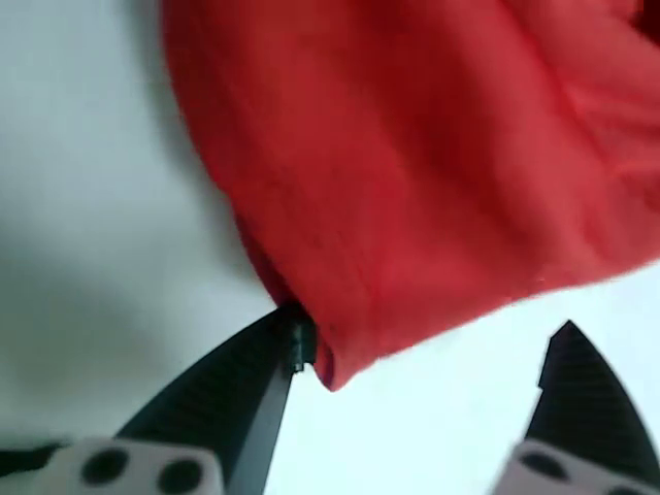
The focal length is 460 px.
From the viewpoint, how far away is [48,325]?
0.411 ft

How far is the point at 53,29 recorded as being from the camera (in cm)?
10.4

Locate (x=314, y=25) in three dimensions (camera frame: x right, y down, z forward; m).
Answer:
(-0.006, -0.053, 0.112)

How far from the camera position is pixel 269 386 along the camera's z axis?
3.88 inches

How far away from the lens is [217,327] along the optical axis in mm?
130

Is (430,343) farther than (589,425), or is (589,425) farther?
(430,343)

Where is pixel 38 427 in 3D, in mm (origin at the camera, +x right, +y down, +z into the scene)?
(-87, 52, 134)

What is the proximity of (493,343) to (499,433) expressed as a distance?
0.108 feet

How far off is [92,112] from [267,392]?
0.252 ft

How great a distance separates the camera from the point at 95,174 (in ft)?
0.38

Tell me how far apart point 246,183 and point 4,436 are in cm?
10.4

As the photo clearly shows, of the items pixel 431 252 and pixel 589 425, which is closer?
pixel 589 425

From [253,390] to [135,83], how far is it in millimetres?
75

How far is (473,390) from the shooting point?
0.14 meters

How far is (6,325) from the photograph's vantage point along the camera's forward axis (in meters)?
0.12

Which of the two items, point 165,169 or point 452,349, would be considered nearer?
point 165,169

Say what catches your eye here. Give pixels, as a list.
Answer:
- red shirt [413, 175]

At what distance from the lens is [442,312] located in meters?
0.13
